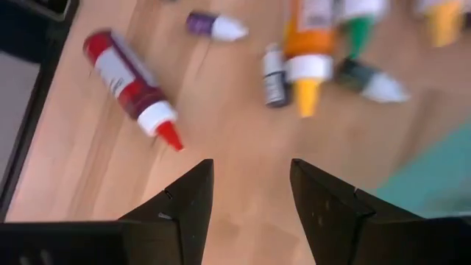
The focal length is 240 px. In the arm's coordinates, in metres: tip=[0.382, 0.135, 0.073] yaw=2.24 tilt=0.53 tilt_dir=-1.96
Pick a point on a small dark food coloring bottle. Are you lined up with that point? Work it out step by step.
Small dark food coloring bottle: pixel (366, 80)
Spot straight below the gripper: (277, 165)
Gap right in the image ≈ 0.063 m
Gap up in the image ≈ 0.059 m
Image right, in the arm's axes = (cos(yaw), sin(yaw)) = (cos(2.24), sin(2.24)) = (-0.620, 0.784)
Image up, in the arm's axes = (-sin(yaw), cos(yaw)) = (-0.784, -0.620)
Move = gap right · image right + gap up · image up = 0.063 · (-0.620, 0.784) + 0.059 · (-0.784, -0.620) = (-0.085, 0.013) m
New position = tip + move = (0.382, 0.135) + (-0.085, 0.013) = (0.297, 0.148) m
Length of the move = √((-0.085)² + 0.013²) = 0.086 m
Lined up (within 0.02 m)? 0.086 ≥ 0.02, so no
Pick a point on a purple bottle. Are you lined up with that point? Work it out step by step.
Purple bottle: pixel (219, 26)
Spot straight below the gripper: (277, 165)
Gap right in the image ≈ -0.041 m
Gap up in the image ≈ 0.109 m
Image right, in the arm's axes = (cos(yaw), sin(yaw)) = (cos(2.24), sin(2.24)) = (-0.620, 0.784)
Image up, in the arm's axes = (-sin(yaw), cos(yaw)) = (-0.784, -0.620)
Move = gap right · image right + gap up · image up = -0.041 · (-0.620, 0.784) + 0.109 · (-0.784, -0.620) = (-0.060, -0.100) m
New position = tip + move = (0.382, 0.135) + (-0.060, -0.100) = (0.322, 0.035) m
Length of the move = √((-0.060)² + (-0.100)²) = 0.117 m
Lined up (within 0.02 m)? 0.117 ≥ 0.02, so no
